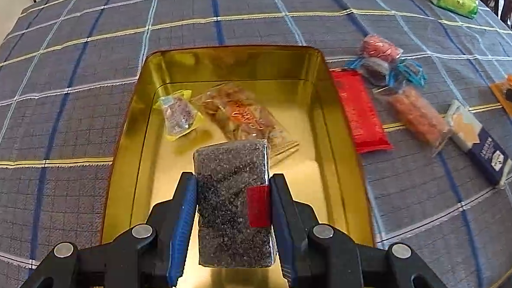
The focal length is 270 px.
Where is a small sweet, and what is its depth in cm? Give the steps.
Pixel: (181, 118)
Edge pixels: (164, 119), (195, 109)
Span in pixels = √((195 − 164)² + (119 − 109)²) = 33 px
Actual span ≈ 3.0 cm
Distance = focal length × actual span ÷ span in pixels = 270 × 3.0 ÷ 33 = 24.5 cm
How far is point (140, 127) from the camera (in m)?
0.234
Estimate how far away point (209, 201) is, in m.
0.113
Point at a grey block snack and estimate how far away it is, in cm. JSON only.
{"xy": [226, 169], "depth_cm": 11.6}
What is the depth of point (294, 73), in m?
0.274
